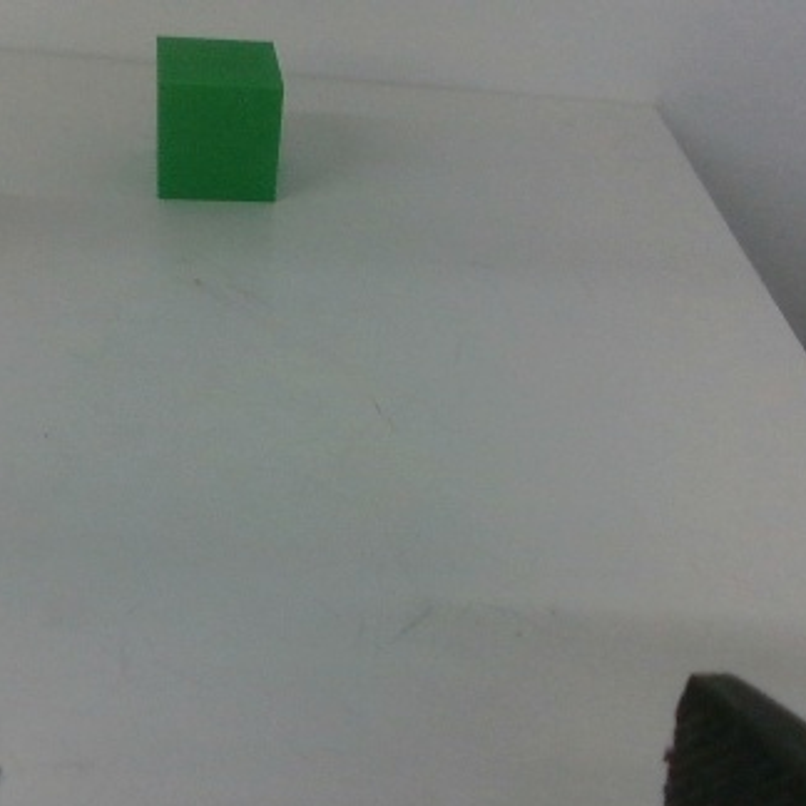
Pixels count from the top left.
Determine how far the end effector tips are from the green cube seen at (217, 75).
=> 0.378 metres
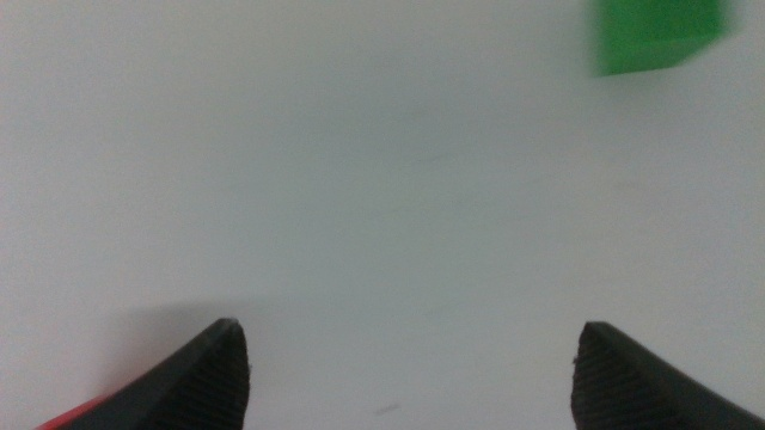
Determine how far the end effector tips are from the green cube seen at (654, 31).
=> 0.246 metres
